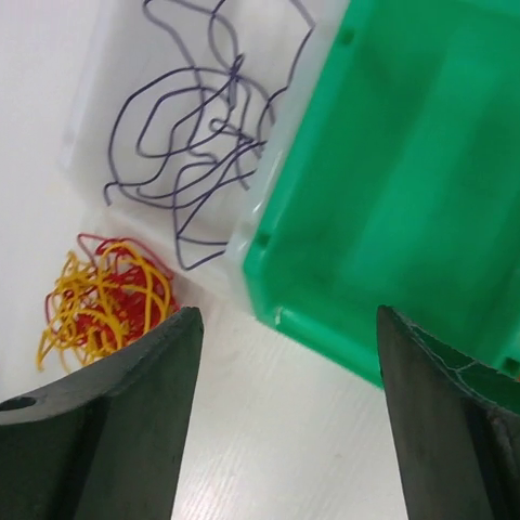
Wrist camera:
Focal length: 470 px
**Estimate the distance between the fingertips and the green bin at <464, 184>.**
About 14.6 cm.

